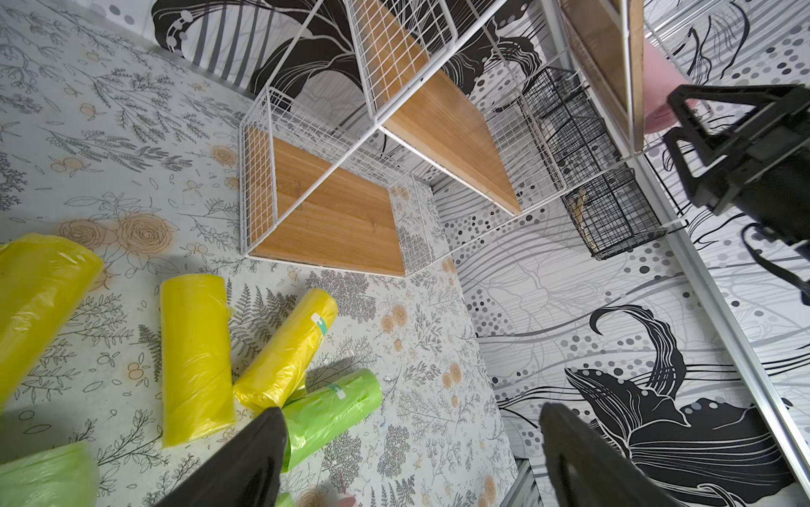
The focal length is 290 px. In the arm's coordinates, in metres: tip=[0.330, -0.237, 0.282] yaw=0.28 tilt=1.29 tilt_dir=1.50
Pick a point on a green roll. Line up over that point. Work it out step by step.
Green roll: at (333, 407)
Spot straight below the gripper: (161, 461)
Gap right in the picture ~ 0.128 m
Gap up in the picture ~ 0.050 m
Picture right, in the arm's axes = (cos(yaw), sin(yaw)) = (cos(0.28), sin(0.28)) = (0.961, 0.276)
Picture up, in the arm's axes = (-sin(yaw), cos(yaw)) = (-0.276, 0.961)
Move = gap right * picture right + gap up * picture up = 0.128 * (0.961, 0.276) + 0.050 * (-0.276, 0.961) = (0.109, 0.083) m
New position = tip + move = (0.330, -0.237) + (0.109, 0.083) = (0.439, -0.154) m
Length of the move = sqrt(0.109**2 + 0.083**2) = 0.137 m
Already lined up (within 0.02 m)? 0.137 >= 0.02, so no
